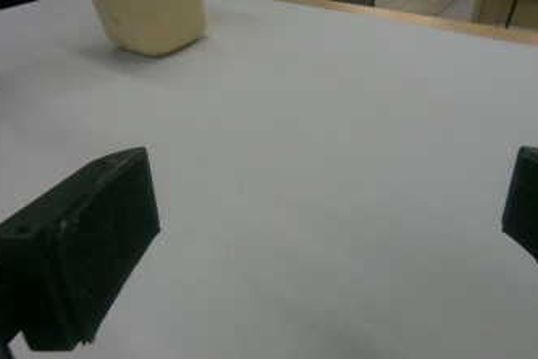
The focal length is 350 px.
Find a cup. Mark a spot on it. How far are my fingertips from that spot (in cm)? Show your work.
Where the fingertips would meet: at (332, 188), depth ≈ 11.2 cm
Cup: at (154, 12), depth ≈ 31.8 cm
Forward = object depth - fingertip depth = 31.8 - 11.2 = 20.6 cm
Right of the fingertips ≈ -14.6 cm
Down from the fingertips ≈ -14.8 cm
Total distance = √(forward² + right² + down²) = √(20.6² + (-14.6)² + (-14.8)²) = 29.3 cm
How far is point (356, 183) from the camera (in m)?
0.205
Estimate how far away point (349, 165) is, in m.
0.217
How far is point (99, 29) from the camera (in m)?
0.417
